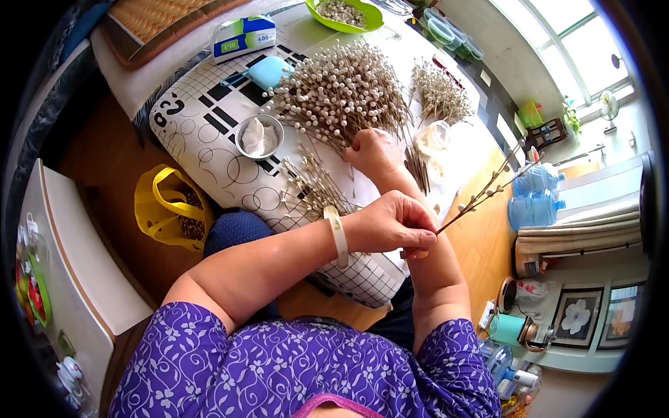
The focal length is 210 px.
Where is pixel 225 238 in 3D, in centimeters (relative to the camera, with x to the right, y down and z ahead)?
(-14.4, 4.5, 26.7)

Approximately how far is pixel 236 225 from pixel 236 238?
0.061 ft

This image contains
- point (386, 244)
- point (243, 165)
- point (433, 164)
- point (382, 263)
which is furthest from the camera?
point (433, 164)

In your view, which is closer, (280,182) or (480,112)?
(280,182)

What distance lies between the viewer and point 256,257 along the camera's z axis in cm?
22.7

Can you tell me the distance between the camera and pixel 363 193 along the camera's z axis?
0.400m

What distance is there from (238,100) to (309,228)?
311mm

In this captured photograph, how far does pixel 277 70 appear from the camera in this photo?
379mm

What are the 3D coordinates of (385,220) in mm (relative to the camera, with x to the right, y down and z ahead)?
(60, 15, 226)

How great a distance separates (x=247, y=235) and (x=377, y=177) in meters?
0.205

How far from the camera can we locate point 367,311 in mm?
774

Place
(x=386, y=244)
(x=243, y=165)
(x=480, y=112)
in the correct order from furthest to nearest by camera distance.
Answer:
1. (x=480, y=112)
2. (x=243, y=165)
3. (x=386, y=244)

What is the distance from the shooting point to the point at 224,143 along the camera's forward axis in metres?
0.342

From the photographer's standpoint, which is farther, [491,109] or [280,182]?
[491,109]

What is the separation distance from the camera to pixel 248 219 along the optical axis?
30.2cm

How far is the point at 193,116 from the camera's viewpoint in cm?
33.0

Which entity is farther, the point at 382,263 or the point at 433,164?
the point at 433,164

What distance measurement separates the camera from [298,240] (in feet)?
0.759

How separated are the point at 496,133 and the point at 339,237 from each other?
1923 mm

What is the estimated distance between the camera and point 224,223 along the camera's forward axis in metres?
0.280

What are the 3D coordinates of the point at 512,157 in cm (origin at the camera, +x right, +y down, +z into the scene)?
(162.3, -43.3, 135.4)

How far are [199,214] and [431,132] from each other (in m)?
0.527

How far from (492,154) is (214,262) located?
1.641 metres
